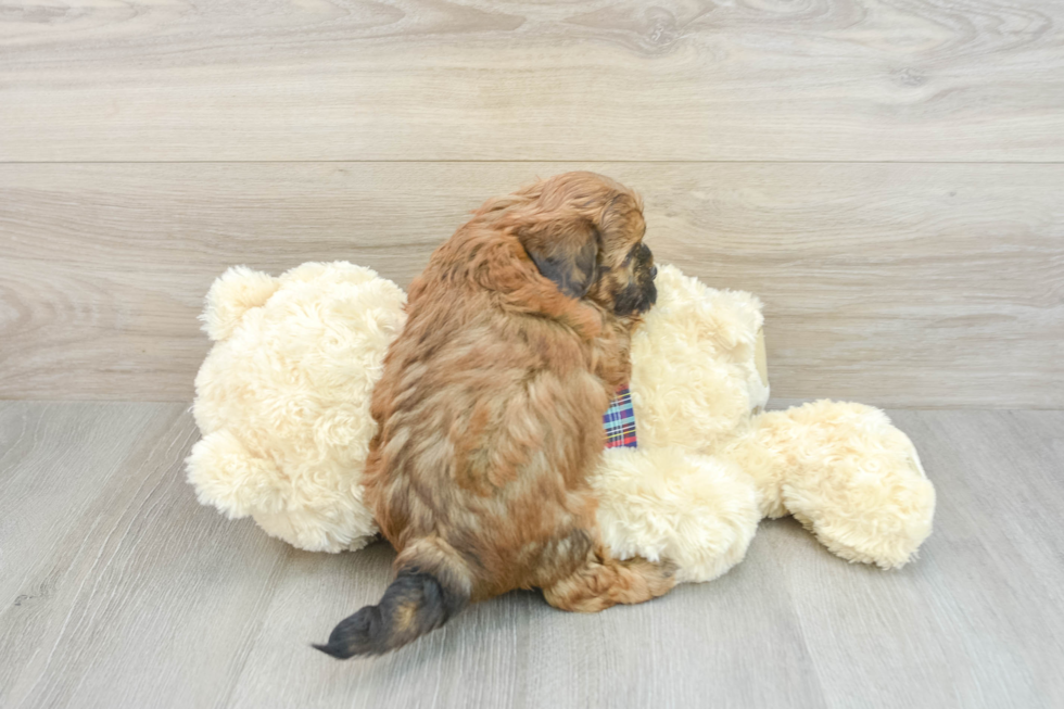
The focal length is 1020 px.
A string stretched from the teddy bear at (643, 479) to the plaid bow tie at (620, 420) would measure 1.7 inches.
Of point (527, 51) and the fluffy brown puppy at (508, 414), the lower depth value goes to the fluffy brown puppy at (508, 414).
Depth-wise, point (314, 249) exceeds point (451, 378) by 7.4 inches.
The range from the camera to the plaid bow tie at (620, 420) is 24.0 inches.
